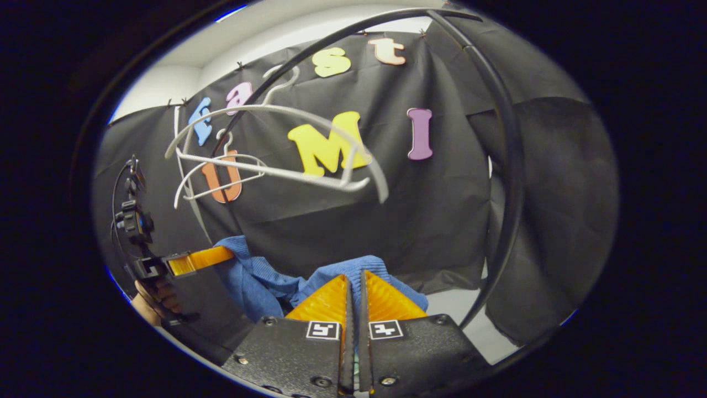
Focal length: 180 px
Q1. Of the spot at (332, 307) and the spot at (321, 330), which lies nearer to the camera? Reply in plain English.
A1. Between the spot at (332, 307) and the spot at (321, 330), the one more in the foreground is the spot at (321, 330).

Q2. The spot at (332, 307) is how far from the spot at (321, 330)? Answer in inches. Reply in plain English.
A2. The spot at (321, 330) and the spot at (332, 307) sit about 1.1 in from each other.

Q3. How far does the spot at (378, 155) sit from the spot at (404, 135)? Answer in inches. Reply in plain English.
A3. The Euclidean distance from the spot at (404, 135) to the spot at (378, 155) measures 6.5 in.

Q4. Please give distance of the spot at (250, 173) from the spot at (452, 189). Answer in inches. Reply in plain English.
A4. The distance from the spot at (250, 173) to the spot at (452, 189) is 40.6 in.

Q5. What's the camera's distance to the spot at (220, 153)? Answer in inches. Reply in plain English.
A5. The distance between the lens and the spot at (220, 153) is 27.9 in.

